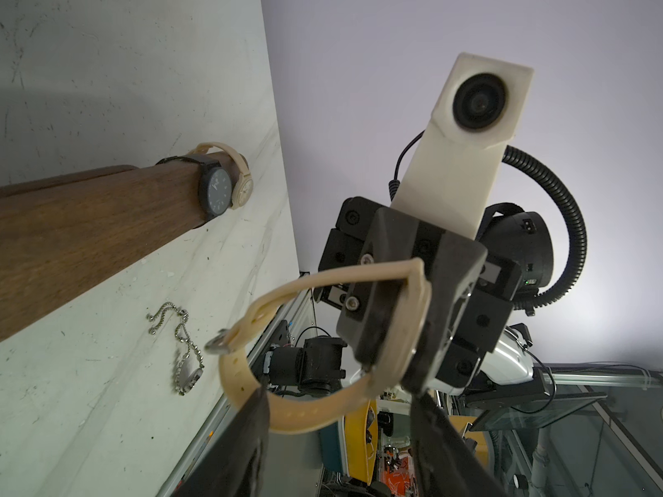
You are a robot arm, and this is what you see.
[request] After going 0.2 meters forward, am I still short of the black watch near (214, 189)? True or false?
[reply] false
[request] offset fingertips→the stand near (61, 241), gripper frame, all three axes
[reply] left: 0.133 meters, then up: 0.030 meters, then forward: 0.056 meters
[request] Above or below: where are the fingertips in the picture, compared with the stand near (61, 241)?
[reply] below
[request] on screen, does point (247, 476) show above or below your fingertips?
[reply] below
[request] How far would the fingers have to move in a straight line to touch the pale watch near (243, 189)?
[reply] roughly 0.239 meters
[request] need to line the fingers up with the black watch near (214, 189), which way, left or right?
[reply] left
